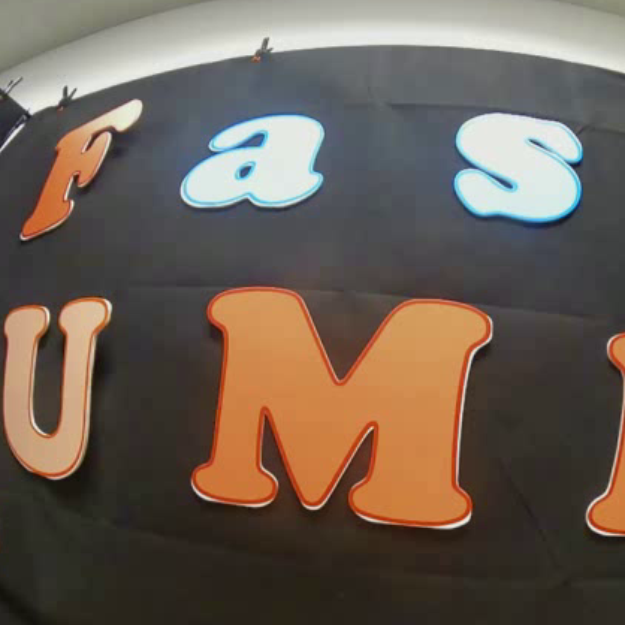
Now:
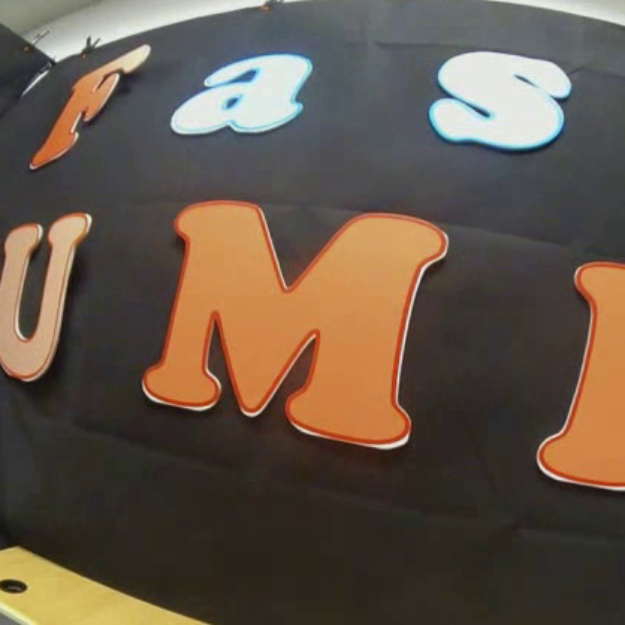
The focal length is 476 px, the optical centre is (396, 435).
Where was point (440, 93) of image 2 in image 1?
[461, 162]
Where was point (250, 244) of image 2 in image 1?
[294, 335]
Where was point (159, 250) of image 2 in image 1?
[192, 341]
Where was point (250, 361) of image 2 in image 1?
[307, 455]
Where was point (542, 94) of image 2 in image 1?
[557, 160]
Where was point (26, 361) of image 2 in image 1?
[51, 458]
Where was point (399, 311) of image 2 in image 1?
[453, 398]
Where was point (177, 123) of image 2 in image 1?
[187, 193]
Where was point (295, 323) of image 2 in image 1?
[350, 416]
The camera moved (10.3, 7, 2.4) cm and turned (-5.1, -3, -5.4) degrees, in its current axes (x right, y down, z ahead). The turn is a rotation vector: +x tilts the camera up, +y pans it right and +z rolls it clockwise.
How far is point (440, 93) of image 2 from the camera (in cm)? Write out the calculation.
Same point in image 1: (461, 162)
Lens distortion: too large to triangulate
Depth by eye ≈ 52.5 cm
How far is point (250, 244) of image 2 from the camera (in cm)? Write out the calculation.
Same point in image 1: (294, 335)
Lens distortion: too large to triangulate
Depth by eye ≈ 56.0 cm
